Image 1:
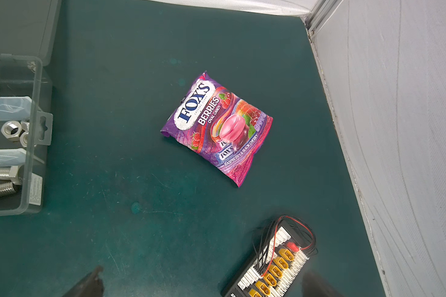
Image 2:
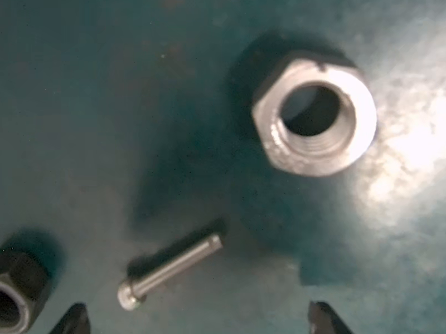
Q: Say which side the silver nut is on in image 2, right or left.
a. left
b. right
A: b
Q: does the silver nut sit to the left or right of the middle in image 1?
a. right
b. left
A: b
